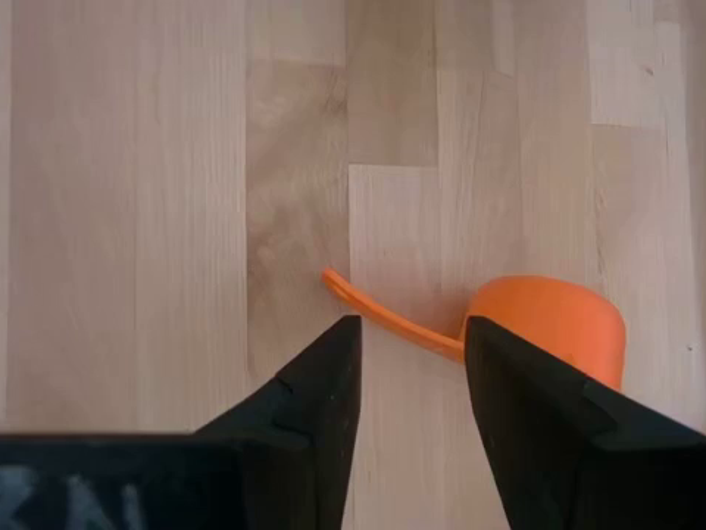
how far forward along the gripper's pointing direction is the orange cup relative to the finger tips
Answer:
Around 7.2 cm to go.
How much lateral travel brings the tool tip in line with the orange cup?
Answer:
Maybe 6.2 cm right.
